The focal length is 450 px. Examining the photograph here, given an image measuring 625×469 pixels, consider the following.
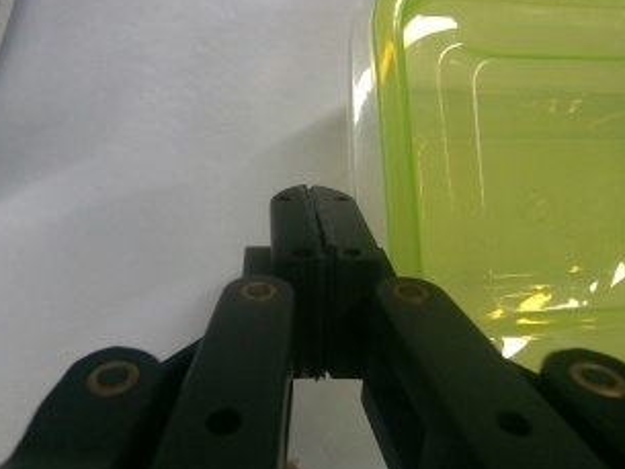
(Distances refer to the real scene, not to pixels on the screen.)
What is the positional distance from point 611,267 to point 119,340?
0.163 meters

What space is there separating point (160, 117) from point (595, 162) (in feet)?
0.489

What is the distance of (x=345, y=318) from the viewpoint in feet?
0.282

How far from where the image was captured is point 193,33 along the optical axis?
138mm

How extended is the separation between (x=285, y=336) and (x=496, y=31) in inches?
5.58

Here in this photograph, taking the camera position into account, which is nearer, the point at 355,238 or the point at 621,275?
the point at 355,238

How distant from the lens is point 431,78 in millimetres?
149

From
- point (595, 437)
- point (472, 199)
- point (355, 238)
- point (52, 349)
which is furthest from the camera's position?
point (472, 199)

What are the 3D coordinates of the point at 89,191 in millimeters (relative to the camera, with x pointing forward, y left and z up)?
(126, 66, 13)

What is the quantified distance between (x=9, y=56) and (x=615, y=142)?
20.4 centimetres

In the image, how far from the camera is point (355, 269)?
0.276 ft

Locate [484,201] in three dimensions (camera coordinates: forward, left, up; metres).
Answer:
(0.148, -0.055, 0.011)

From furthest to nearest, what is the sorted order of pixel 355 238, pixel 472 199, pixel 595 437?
pixel 472 199, pixel 355 238, pixel 595 437

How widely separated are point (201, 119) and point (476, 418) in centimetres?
11.4

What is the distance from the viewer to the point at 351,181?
13.9 centimetres

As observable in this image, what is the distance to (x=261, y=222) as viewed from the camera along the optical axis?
137mm

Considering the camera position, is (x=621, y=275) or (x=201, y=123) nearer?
(x=201, y=123)

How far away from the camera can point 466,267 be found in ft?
0.470

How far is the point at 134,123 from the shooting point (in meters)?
0.131

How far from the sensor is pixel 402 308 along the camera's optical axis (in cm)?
7.4

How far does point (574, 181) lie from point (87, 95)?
0.163m

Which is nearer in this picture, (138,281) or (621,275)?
(138,281)

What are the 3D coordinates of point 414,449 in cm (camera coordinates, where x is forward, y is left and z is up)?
(6.5, -1.5, -3.1)
